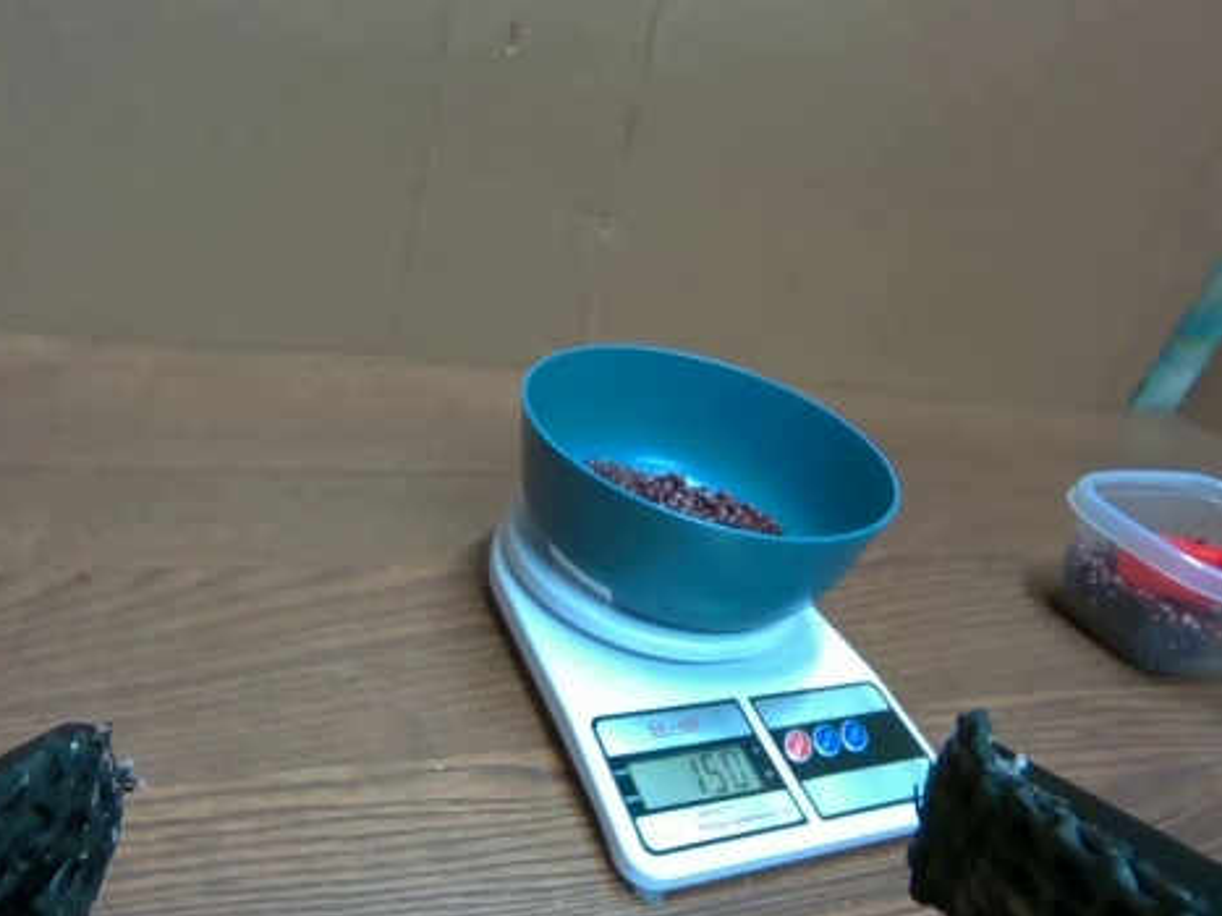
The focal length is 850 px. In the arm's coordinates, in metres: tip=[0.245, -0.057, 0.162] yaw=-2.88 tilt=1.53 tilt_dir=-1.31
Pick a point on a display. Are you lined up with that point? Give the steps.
Display: pixel (713, 770)
Where the gripper would land if lowered vertically: below the image
Gap right in the image ≈ 0.102 m
Gap up in the image ≈ 0.159 m
Image right, in the arm's axes = (cos(yaw), sin(yaw)) = (cos(-2.88), sin(-2.88)) = (-0.966, -0.259)
Image up, in the arm's axes = (-sin(yaw), cos(yaw)) = (0.259, -0.966)
Move = gap right × image right + gap up × image up = 0.102 × (-0.966, -0.259) + 0.159 × (0.259, -0.966) = (-0.057, -0.180) m
Goal = tip + move = (0.245, -0.057) + (-0.057, -0.180) = (0.188, -0.237) m
Length of the move = √((-0.057)² + (-0.180)²) = 0.189 m
Lined up (within 0.02 m)? 0.189 ≥ 0.02, so no
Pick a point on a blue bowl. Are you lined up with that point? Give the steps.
Blue bowl: pixel (689, 566)
Where the gripper would land if lowered vertically: below the image
Gap right in the image ≈ 0.078 m
Gap up in the image ≈ 0.193 m
Image right, in the arm's axes = (cos(yaw), sin(yaw)) = (cos(-2.88), sin(-2.88)) = (-0.966, -0.259)
Image up, in the arm's axes = (-sin(yaw), cos(yaw)) = (0.259, -0.966)
Move = gap right × image right + gap up × image up = 0.078 × (-0.966, -0.259) + 0.193 × (0.259, -0.966) = (-0.025, -0.207) m
Goal = tip + move = (0.245, -0.057) + (-0.025, -0.207) = (0.220, -0.264) m
Length of the move = √((-0.025)² + (-0.207)²) = 0.209 m
Lined up (within 0.02 m)? 0.209 ≥ 0.02, so no
